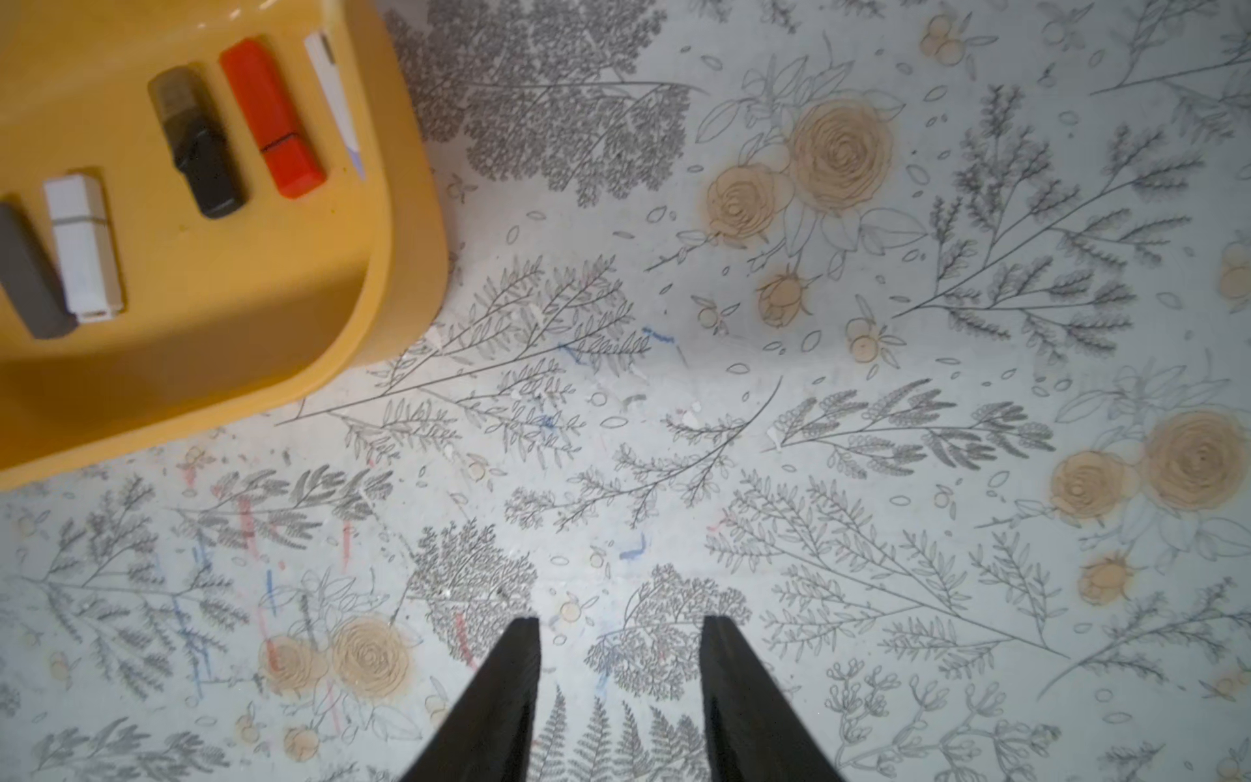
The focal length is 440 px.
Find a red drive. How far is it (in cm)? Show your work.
Position in the image: (258, 88)
Endpoints: (250, 128), (294, 108)
Size in pixels = √((294 − 250)² + (128 − 108)²) = 48 px
True size ≈ 1.9 cm
Distance from the camera = focal length × true size ÷ size in pixels = 440 × 1.9 ÷ 48 = 17.4 cm
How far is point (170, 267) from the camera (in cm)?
19.0
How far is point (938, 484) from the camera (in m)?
0.182
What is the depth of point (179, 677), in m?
0.214
